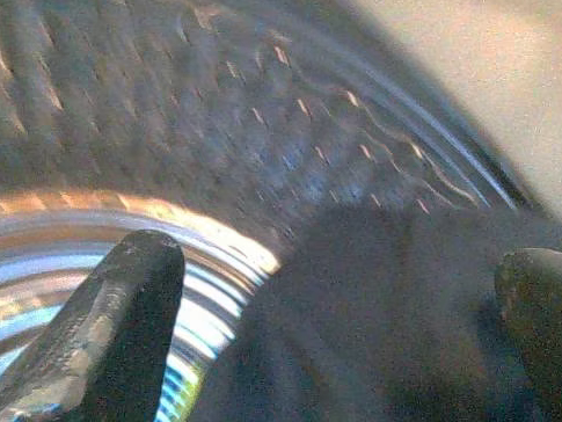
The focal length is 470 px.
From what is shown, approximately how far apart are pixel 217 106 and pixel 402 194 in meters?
0.151

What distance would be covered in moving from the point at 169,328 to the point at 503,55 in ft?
0.626

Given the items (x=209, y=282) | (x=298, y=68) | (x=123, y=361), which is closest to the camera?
(x=123, y=361)

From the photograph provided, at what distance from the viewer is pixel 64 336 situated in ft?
0.206

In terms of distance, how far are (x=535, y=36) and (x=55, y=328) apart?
0.212 metres

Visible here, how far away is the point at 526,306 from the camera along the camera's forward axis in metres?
0.087

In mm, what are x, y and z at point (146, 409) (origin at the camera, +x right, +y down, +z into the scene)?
(-22, 33, 78)

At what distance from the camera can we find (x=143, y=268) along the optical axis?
0.077 metres

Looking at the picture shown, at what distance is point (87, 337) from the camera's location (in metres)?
0.062

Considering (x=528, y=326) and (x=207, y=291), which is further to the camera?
(x=207, y=291)

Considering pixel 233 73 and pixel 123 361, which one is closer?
pixel 123 361

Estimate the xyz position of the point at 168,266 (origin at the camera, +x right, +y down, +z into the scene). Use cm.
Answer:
(-2.0, 1.0, 8.4)

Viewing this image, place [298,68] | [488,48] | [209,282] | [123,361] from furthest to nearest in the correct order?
[209,282] → [298,68] → [488,48] → [123,361]

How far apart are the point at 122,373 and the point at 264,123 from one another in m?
0.307

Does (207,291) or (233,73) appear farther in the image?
(207,291)

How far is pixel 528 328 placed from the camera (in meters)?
0.085

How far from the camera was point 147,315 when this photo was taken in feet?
0.244

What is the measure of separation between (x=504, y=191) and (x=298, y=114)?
14.7cm

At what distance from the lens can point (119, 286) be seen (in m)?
0.071

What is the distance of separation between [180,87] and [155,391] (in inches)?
11.18

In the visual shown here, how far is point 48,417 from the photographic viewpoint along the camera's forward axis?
0.055m

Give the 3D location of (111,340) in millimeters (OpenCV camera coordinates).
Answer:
(-23, 17, 63)

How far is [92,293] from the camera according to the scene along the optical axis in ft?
0.231
